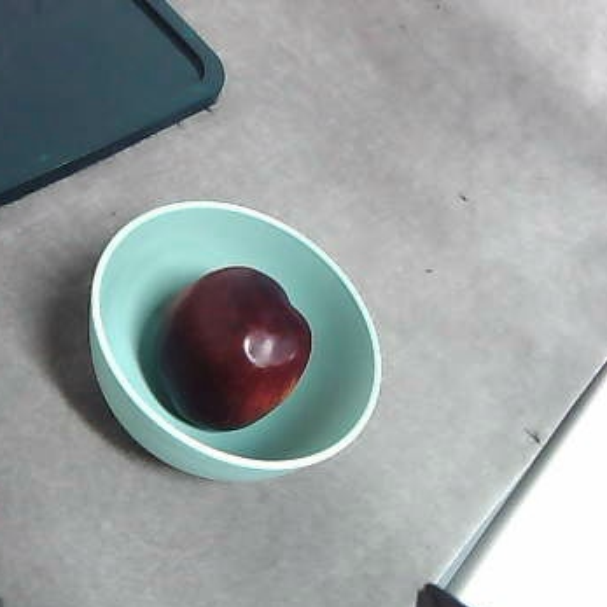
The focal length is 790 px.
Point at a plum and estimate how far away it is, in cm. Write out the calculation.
Position in the image: (237, 348)
Opposite edges: (187, 287), (276, 406)
Size in pixels = sqrt((276 - 187)**2 + (406 - 287)**2) = 149 px
Actual size ~ 6.1 cm
Distance = focal length * actual size / size in pixels = 790 * 6.1 / 149 = 32.3 cm
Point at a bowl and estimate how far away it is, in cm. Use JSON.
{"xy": [149, 291], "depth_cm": 35.1}
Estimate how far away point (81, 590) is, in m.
0.294
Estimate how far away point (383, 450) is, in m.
0.377
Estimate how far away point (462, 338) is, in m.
0.429
